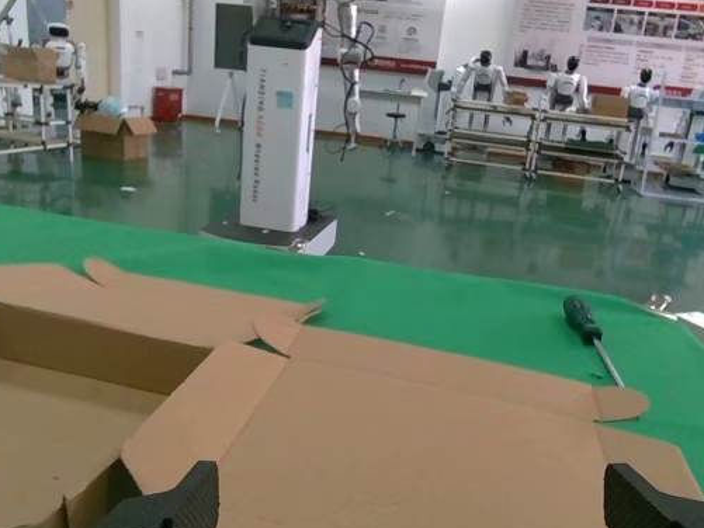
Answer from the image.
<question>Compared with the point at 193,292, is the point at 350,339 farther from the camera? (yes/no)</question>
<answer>No</answer>
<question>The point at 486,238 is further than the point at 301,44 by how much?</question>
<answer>1.43 m</answer>
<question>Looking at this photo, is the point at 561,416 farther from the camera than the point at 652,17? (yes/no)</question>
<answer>No</answer>
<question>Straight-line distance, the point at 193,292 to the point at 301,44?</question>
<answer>1.95 m</answer>
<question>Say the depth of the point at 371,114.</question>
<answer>6.53 m</answer>
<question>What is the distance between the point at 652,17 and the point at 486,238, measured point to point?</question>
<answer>3.94 m</answer>
